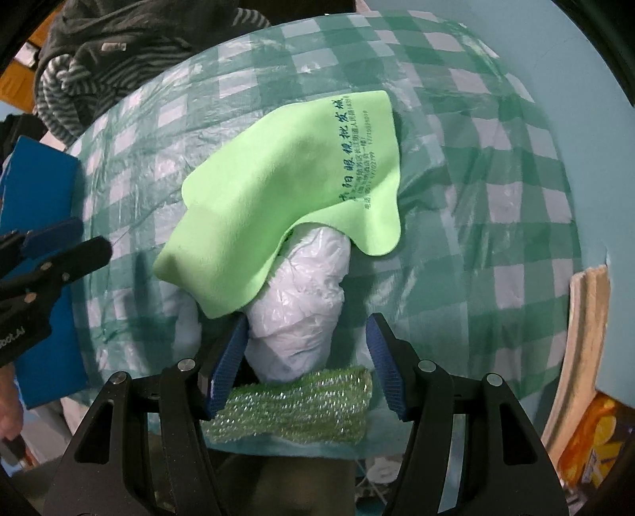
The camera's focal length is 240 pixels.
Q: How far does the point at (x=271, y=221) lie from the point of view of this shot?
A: Looks like 11.8 centimetres.
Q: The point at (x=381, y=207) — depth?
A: 13.9 centimetres, roughly.
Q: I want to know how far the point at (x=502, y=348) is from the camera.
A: About 12.3 centimetres from the camera.
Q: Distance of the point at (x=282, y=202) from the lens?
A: Around 12.0 centimetres.
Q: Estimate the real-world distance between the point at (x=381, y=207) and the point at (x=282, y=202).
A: I get 6.0 centimetres.
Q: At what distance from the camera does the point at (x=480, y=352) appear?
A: The depth is 12.6 centimetres.
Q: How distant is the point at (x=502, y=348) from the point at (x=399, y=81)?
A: About 21.4 centimetres, straight-line.
